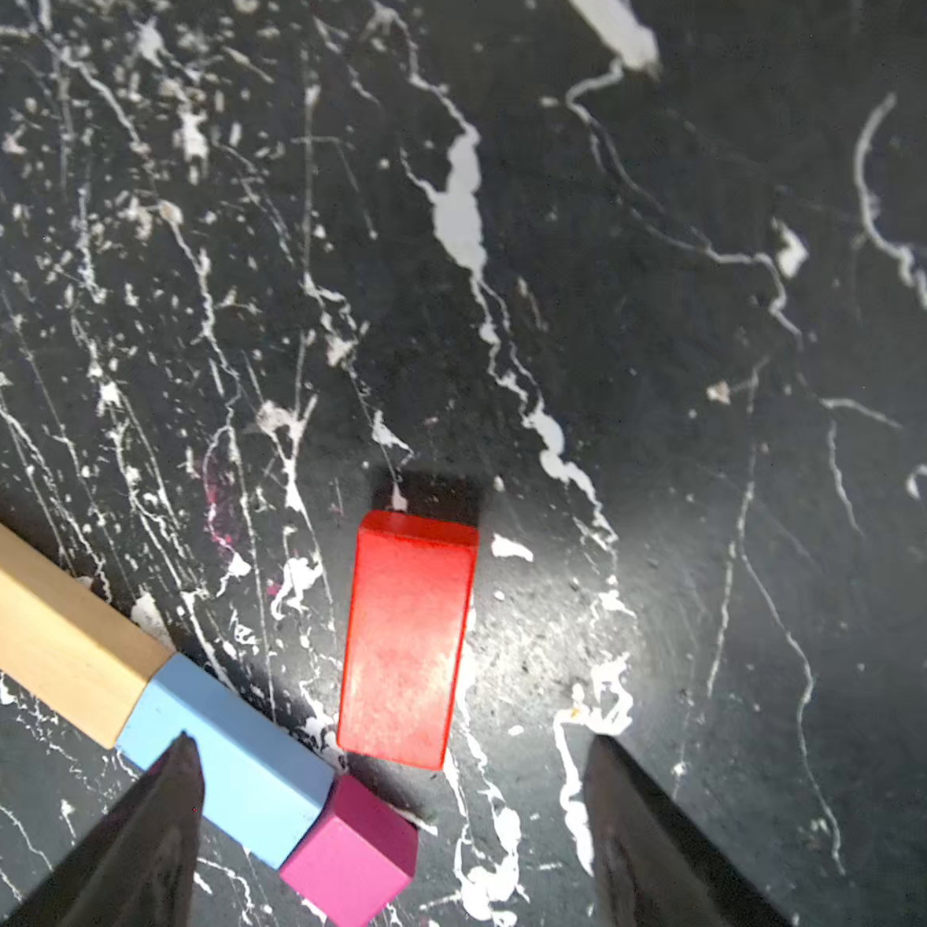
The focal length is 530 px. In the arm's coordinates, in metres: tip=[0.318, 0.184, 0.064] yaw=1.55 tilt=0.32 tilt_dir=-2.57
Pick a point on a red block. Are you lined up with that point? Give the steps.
Red block: pixel (415, 555)
Where the gripper would land: (426, 654)
Offset right in the picture ≈ -0.003 m
Offset up in the picture ≈ 0.023 m
Picture right, in the arm's axes = (cos(yaw), sin(yaw)) = (cos(1.55), sin(1.55)) = (0.021, 1.000)
Picture up, in the arm's axes = (-sin(yaw), cos(yaw)) = (-1.000, 0.021)
Move = offset right × picture right + offset up × picture up = -0.003 × (0.021, 1.000) + 0.023 × (-1.000, 0.021) = (-0.023, -0.003) m
Target = tip + move = (0.318, 0.184) + (-0.023, -0.003) = (0.295, 0.181) m
Distance to move = √((-0.023)² + (-0.003)²) = 0.023 m
Lined up (within 0.02 m)? 0.023 ≥ 0.02, so no
